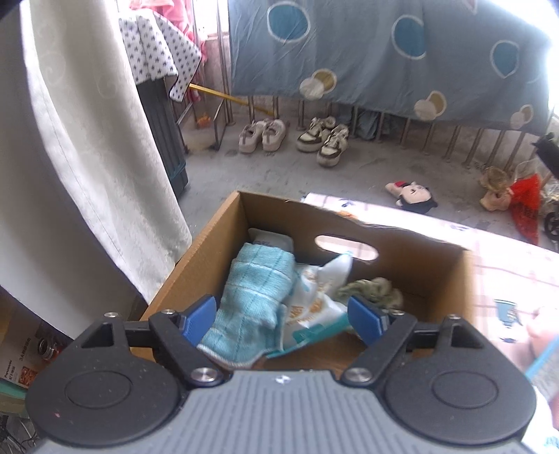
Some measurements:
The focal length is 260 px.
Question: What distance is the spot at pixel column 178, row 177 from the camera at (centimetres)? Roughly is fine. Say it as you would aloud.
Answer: One hundred one centimetres

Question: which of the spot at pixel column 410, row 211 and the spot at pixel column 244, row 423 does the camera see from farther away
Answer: The spot at pixel column 410, row 211

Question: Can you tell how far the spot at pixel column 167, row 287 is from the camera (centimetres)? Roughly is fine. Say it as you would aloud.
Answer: Twenty-three centimetres

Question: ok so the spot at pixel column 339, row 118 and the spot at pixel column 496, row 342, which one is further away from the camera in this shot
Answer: The spot at pixel column 339, row 118

